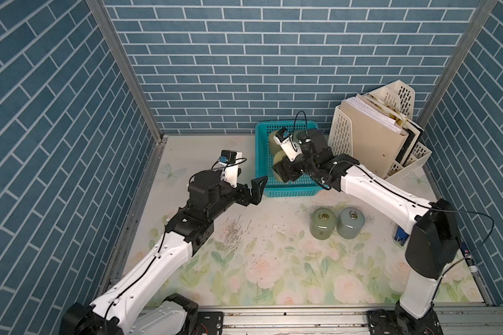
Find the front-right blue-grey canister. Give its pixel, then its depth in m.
(351, 219), 0.875 m
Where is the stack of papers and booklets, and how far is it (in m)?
(376, 110), 0.886 m
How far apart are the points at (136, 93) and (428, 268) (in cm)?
111.3
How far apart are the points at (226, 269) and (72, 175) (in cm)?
51.8
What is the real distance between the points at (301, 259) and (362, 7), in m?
0.832
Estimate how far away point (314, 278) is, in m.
0.839
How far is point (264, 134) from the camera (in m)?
1.149
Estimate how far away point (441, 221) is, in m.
0.517
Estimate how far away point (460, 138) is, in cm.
97.2
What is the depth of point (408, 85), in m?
1.045
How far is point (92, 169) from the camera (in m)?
0.831
